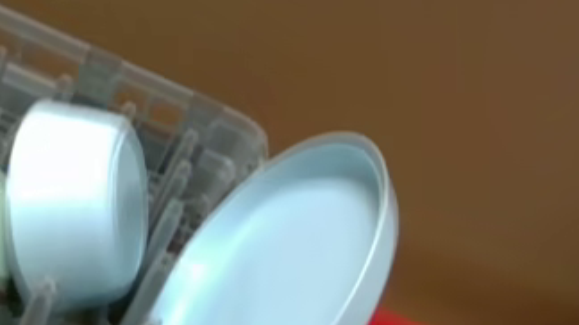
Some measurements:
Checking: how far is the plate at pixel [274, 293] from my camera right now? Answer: 313 millimetres
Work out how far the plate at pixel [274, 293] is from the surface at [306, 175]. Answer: 76 millimetres
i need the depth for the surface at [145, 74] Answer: 476 millimetres
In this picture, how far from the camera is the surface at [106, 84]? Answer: 475 millimetres
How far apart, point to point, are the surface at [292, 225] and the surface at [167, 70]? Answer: 319 millimetres
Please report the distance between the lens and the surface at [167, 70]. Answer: 602 millimetres
